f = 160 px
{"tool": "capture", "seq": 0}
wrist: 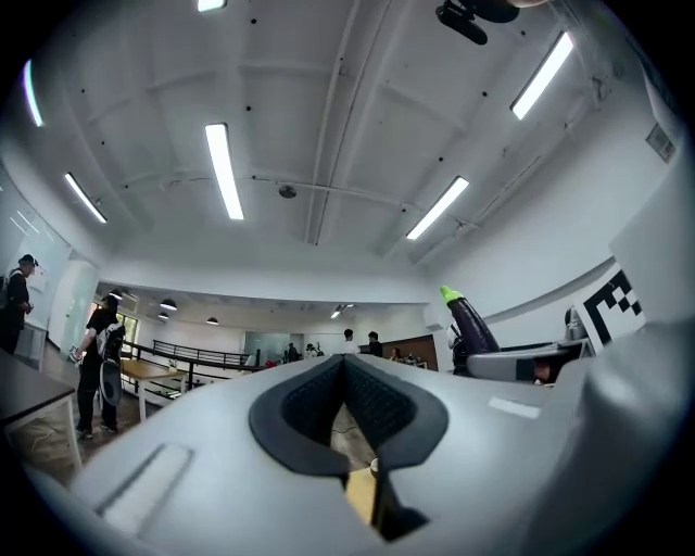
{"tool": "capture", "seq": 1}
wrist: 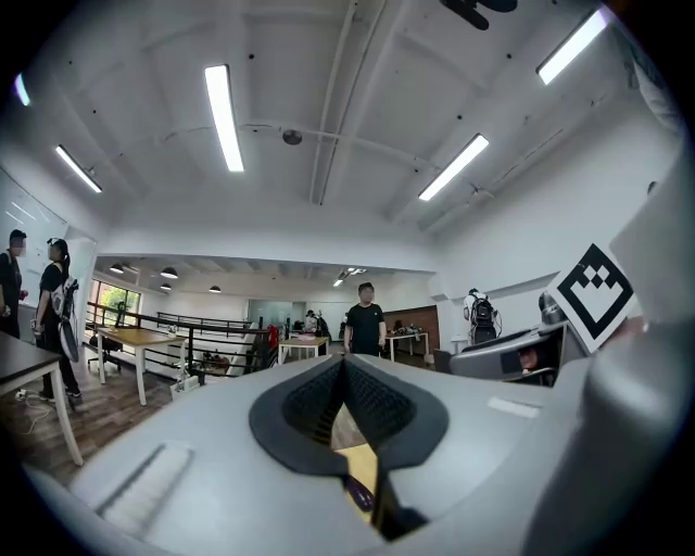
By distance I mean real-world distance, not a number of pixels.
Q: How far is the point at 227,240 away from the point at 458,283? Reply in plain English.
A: The real-world distance between the point at 227,240 and the point at 458,283 is approximately 4.92 m.
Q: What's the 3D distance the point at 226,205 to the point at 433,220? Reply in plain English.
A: Taking depth into account, the point at 226,205 and the point at 433,220 are 4.67 m apart.
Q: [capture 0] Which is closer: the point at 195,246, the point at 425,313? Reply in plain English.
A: Of the point at 195,246 and the point at 425,313, the shallower in depth is the point at 195,246.
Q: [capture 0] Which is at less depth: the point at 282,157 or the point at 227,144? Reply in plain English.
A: From the camera's viewpoint, the closer of the point at 282,157 and the point at 227,144 is the point at 227,144.
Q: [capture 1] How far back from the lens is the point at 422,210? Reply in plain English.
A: The camera sees the point at 422,210 at a depth of 3.57 m.
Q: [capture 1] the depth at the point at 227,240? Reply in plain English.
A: The range from the camera to the point at 227,240 is 2.67 m.
